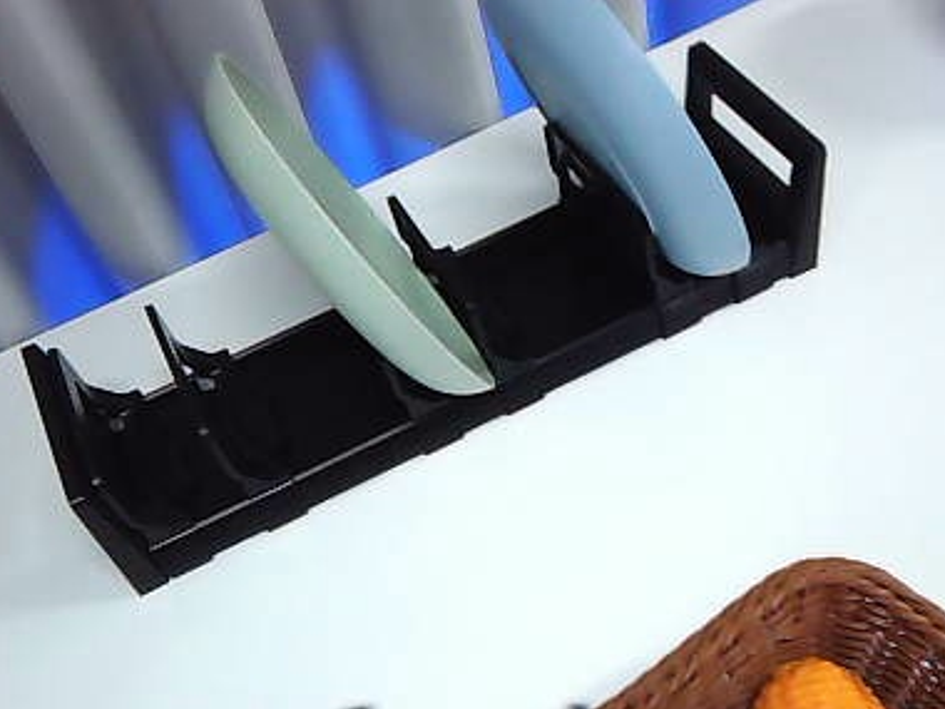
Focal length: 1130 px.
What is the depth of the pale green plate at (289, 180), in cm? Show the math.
Physical size ≈ 17.8 cm
Opposite edges: (206, 84), (467, 391)
Size in the image = sqrt((467 - 206)^2 + (391 - 84)^2) = 403 px
Depth = focal length * physical size / size in the image = 1130 * 17.8 / 403 = 49.9 cm
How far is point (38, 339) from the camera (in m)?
0.733
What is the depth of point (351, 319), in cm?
49.8
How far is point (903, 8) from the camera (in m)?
0.753
